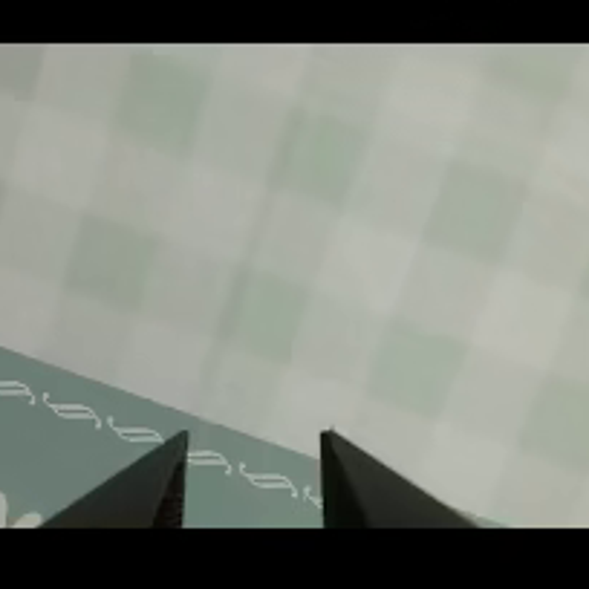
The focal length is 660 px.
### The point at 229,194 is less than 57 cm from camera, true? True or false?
true

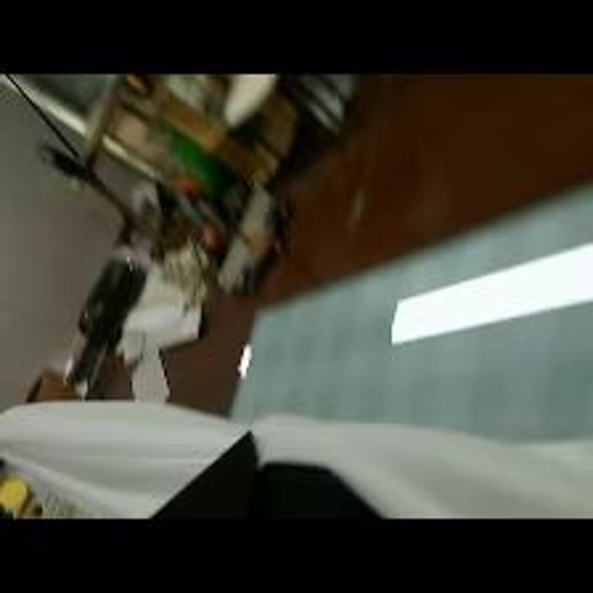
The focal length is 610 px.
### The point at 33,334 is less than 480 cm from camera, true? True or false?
true

